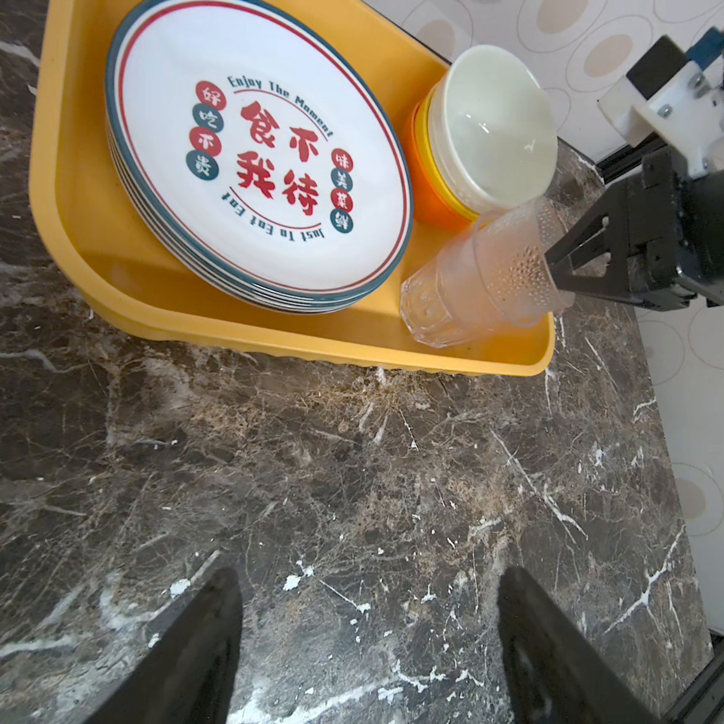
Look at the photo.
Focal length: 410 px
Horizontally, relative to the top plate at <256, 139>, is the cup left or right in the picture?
Right.
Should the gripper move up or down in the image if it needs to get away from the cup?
Down.
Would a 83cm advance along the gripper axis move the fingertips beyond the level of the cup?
Yep.
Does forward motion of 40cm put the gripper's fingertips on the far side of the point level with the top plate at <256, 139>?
Yep.
